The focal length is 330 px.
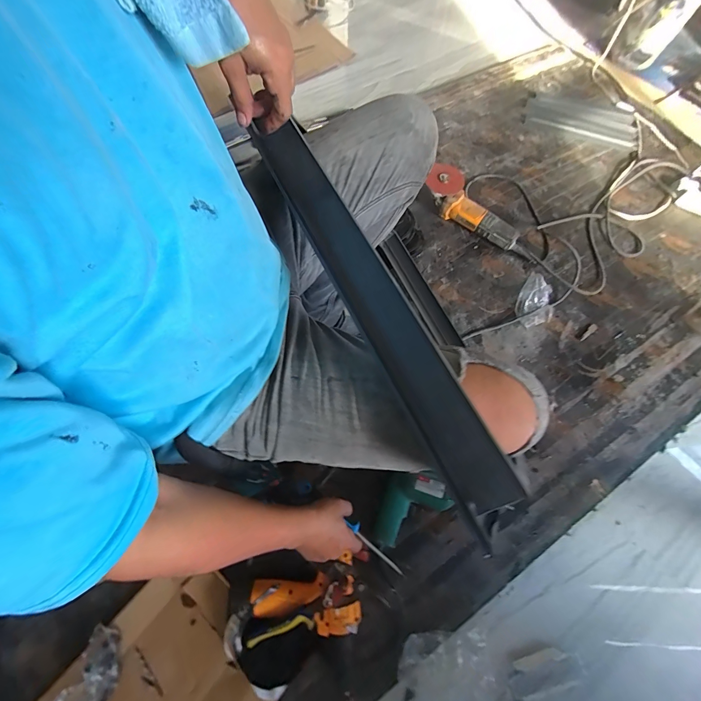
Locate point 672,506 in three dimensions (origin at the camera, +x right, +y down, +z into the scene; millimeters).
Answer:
(645, 312, 663)

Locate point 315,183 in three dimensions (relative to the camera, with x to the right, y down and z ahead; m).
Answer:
(-0.041, -0.192, 0.382)

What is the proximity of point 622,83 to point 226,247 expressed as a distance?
1679mm

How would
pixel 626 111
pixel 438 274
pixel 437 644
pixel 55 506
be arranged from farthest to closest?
pixel 626 111 → pixel 438 274 → pixel 437 644 → pixel 55 506

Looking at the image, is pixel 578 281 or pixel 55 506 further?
pixel 578 281

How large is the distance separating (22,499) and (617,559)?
877 millimetres

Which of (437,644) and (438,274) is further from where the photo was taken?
(438,274)

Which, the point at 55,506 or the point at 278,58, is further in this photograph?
the point at 278,58

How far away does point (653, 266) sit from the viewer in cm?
89.5

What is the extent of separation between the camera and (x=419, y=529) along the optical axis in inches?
25.71

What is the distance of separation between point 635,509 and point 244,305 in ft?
2.753

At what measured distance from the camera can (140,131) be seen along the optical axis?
0.617ft

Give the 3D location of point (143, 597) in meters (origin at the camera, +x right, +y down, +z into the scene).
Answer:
(-0.345, 0.411, 0.552)

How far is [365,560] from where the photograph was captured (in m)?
0.586

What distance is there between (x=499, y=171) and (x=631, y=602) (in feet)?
3.711

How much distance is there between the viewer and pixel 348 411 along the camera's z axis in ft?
1.112

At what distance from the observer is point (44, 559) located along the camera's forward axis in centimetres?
17.5

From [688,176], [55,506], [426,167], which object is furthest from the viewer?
[688,176]

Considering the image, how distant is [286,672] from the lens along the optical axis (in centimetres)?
49.9

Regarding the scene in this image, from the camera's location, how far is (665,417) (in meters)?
0.725

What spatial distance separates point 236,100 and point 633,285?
101.0 cm

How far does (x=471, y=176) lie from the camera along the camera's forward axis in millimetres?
1017

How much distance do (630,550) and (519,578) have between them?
225 millimetres
